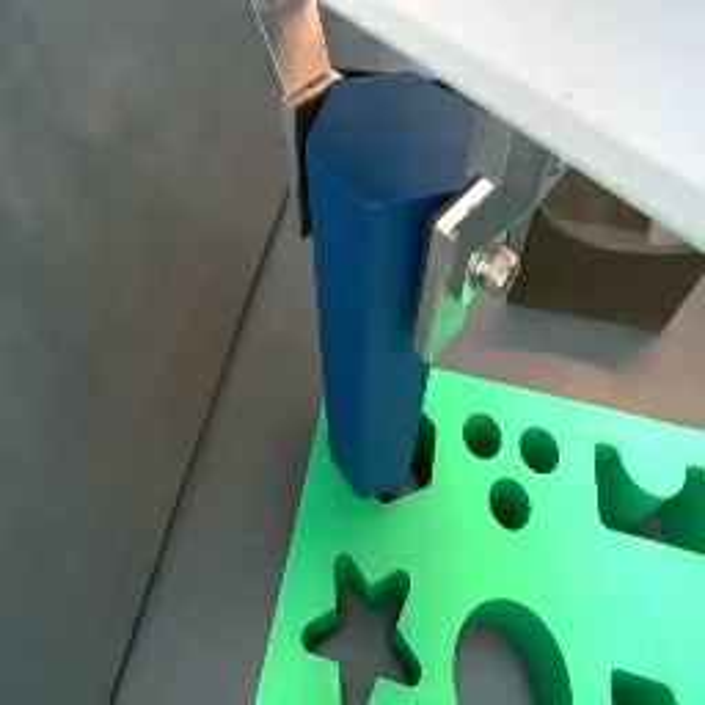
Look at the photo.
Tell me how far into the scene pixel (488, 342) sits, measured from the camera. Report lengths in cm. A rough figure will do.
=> 33
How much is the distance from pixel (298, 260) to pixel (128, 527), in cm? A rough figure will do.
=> 21
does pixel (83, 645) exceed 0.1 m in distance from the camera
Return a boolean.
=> True
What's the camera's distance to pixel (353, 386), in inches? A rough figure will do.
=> 7
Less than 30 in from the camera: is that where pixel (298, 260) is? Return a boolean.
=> True
